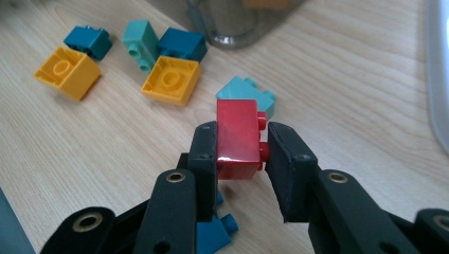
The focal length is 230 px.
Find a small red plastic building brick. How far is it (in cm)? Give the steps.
Position in the image: (241, 151)
Opposite edges: (243, 100), (243, 178)
Size in pixels = 178 − 100 = 78 px
Real size ≈ 3.2 cm
Distance = focal length × real size / size in pixels = 230 × 3.2 / 78 = 9.4 cm
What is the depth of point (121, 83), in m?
0.180
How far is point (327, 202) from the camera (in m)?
0.061
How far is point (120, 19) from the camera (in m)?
0.217
